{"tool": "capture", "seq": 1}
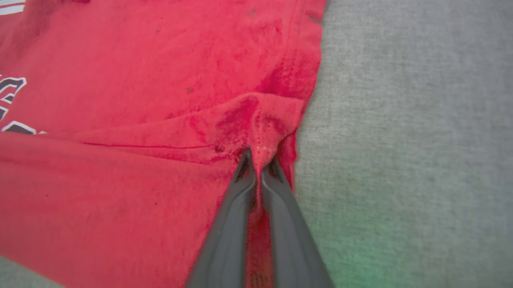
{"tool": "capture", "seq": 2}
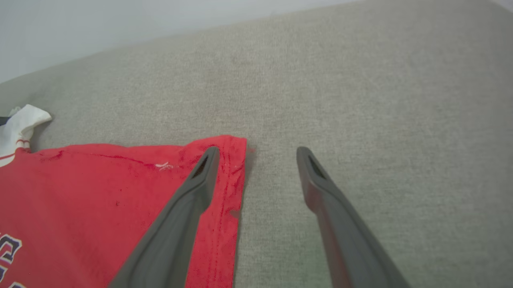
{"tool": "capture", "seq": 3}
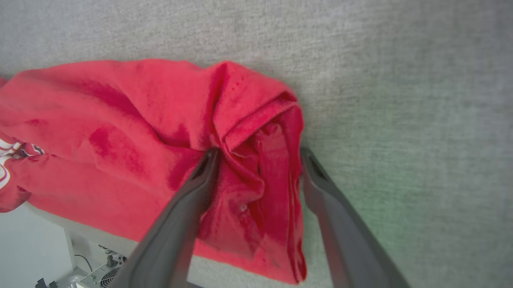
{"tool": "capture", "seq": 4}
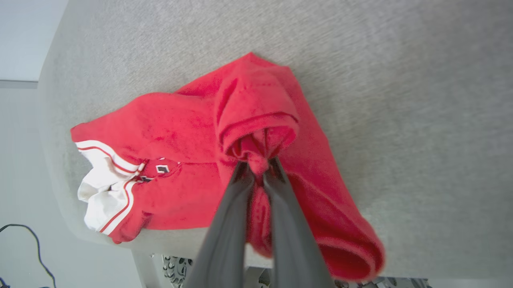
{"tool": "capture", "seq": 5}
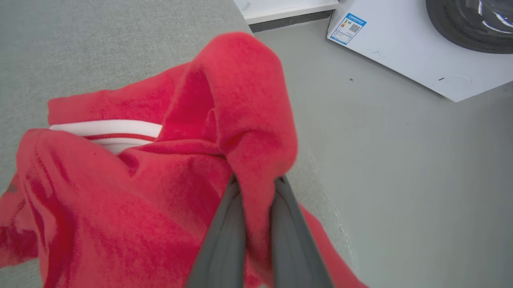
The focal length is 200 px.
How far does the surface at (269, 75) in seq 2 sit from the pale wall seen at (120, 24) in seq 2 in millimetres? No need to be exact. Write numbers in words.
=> Four hundred eighty-four millimetres.
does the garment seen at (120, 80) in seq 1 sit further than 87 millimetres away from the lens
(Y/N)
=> Y.
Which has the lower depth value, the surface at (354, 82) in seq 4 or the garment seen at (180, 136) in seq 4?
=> The surface at (354, 82) in seq 4.
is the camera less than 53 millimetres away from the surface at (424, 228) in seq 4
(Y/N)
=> N.
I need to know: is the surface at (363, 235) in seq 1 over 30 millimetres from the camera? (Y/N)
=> Y.
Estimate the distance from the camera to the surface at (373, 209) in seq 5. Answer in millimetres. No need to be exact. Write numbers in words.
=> Five hundred thirty-four millimetres.
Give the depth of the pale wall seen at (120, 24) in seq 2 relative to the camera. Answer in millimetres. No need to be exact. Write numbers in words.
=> Four hundred sixty-eight millimetres.
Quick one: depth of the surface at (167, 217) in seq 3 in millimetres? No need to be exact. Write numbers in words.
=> Sixty-six millimetres.
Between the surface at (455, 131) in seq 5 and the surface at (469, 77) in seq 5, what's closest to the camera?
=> The surface at (469, 77) in seq 5.
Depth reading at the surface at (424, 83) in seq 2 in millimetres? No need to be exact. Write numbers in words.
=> One hundred seventy-three millimetres.
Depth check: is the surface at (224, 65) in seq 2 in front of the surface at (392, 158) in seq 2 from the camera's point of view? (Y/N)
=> N.
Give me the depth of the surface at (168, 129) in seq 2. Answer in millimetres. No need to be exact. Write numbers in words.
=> Two hundred two millimetres.
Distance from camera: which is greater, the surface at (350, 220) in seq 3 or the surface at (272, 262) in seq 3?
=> The surface at (272, 262) in seq 3.
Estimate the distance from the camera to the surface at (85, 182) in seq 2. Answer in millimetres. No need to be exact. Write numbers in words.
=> One hundred eighty-nine millimetres.
